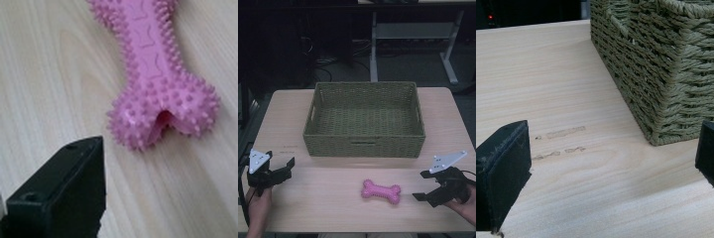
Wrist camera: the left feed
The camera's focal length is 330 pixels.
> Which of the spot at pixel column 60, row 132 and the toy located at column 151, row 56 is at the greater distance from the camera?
the spot at pixel column 60, row 132
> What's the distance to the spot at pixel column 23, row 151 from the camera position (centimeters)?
20.9 centimeters
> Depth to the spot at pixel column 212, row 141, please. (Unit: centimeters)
17.9 centimeters
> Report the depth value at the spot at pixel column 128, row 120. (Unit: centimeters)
16.6 centimeters
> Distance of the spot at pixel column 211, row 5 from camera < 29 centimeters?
yes
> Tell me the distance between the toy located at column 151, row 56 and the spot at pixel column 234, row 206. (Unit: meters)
0.090 meters
